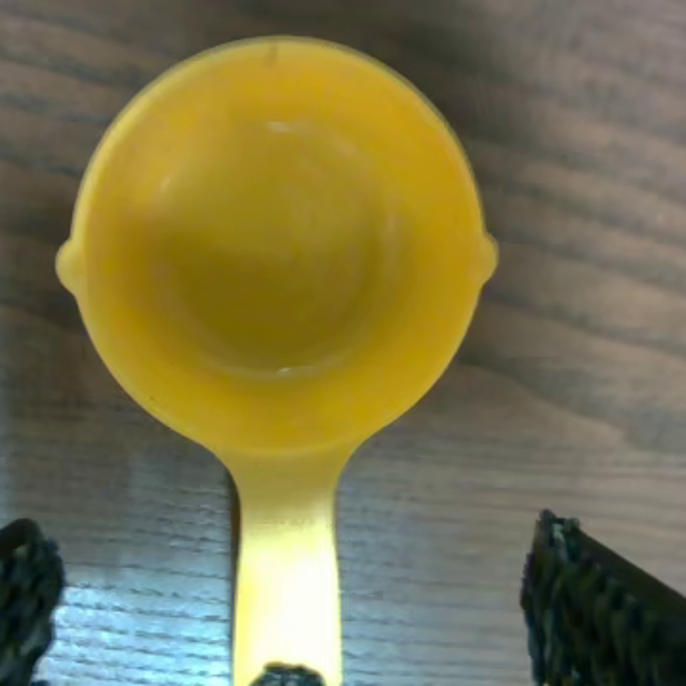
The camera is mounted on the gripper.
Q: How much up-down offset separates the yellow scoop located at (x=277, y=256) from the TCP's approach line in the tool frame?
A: Up: 34 millimeters
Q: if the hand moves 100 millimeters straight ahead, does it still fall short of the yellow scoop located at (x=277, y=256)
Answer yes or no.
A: No
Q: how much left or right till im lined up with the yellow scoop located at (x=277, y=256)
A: Left: 3 millimeters
